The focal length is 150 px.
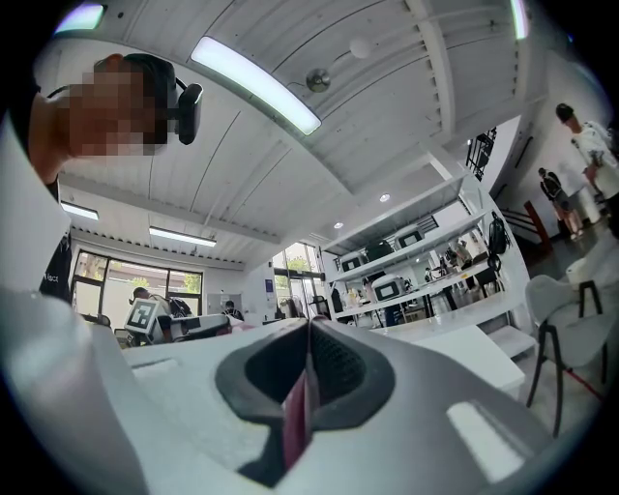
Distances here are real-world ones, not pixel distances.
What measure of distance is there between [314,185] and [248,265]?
3396 millimetres

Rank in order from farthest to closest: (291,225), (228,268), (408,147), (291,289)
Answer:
(291,289), (228,268), (291,225), (408,147)

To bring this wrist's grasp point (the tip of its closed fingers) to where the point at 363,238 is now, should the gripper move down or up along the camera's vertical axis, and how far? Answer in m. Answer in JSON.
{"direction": "up", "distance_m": 0.186}

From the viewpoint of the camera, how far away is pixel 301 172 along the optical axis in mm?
2051

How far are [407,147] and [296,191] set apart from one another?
6.540ft

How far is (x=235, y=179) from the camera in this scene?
6.213 feet

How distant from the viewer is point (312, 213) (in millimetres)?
2987

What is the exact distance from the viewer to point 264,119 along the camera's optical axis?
1.121 meters

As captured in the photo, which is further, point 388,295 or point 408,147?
point 408,147

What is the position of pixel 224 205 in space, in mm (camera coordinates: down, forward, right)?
(-735, 2272, -1463)

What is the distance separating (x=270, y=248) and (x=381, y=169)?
10.070ft

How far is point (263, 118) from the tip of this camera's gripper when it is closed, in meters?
1.707

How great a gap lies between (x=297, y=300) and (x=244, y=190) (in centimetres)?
443.6

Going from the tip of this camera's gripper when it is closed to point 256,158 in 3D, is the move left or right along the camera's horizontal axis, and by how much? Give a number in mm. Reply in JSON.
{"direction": "left", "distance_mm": 689}

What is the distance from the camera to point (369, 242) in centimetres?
214.1

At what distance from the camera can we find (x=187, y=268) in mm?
3429

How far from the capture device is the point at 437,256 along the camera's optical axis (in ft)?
19.125

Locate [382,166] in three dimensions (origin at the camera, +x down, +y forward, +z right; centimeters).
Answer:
(-136.0, 212.4, 121.1)

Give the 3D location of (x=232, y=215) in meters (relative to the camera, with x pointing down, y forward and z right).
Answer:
(-0.618, 2.532, -1.447)

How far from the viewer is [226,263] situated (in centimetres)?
420.7

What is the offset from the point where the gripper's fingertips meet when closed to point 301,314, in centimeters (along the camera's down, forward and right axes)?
(244.5, 510.8, -31.7)

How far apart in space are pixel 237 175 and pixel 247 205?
0.635m

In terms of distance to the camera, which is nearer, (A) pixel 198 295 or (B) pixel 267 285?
(A) pixel 198 295

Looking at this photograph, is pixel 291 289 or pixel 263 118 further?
pixel 291 289

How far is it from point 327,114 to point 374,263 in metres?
1.768

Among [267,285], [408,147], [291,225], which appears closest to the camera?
[408,147]

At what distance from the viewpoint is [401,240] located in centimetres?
145.6
